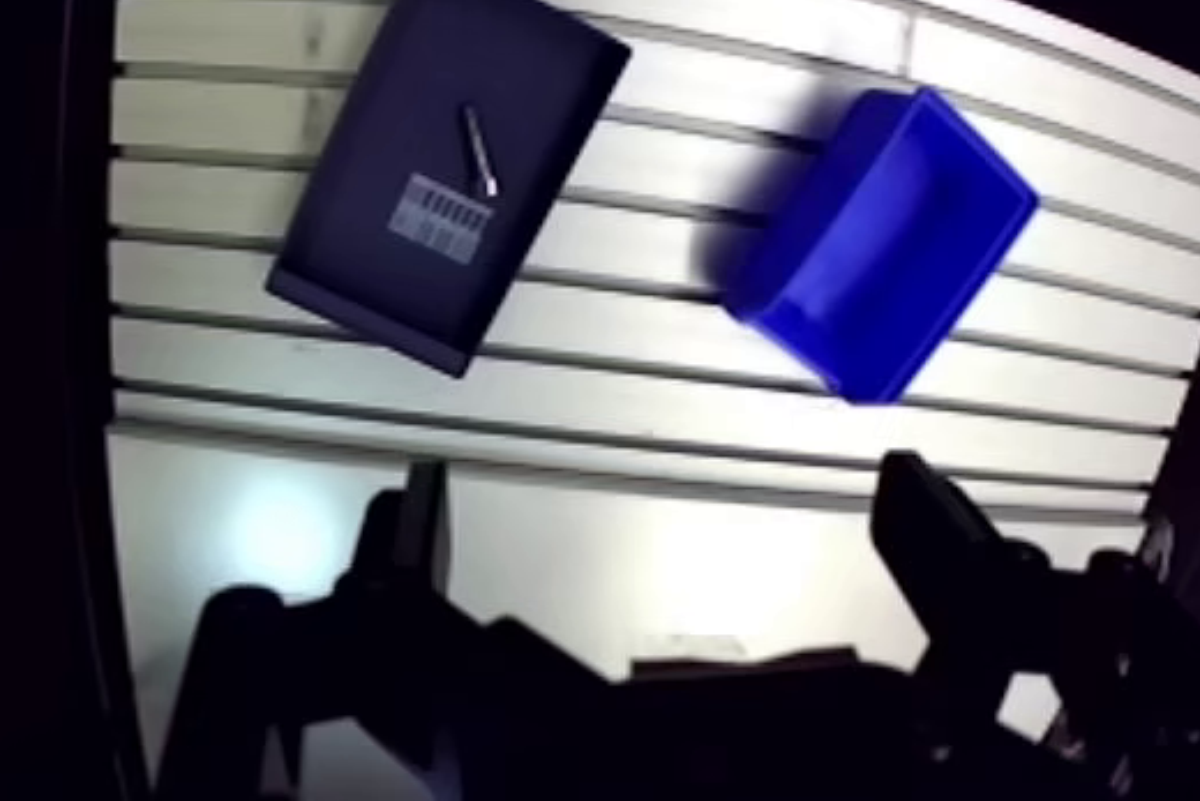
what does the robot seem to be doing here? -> it looks like it's getting ready to pick up the slim metal piece, maybe to put it in a bin.
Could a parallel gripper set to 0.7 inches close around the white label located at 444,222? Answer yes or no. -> No
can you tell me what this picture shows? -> a gripper's dark jaws are in front of a pale slatted surface holding a blue bin and a dark rectangular object with a label and a slim metal piece on it.
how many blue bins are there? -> just one
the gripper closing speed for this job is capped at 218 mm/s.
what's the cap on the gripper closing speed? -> it's capped at 218 mm/s.
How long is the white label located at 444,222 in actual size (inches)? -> 2.1
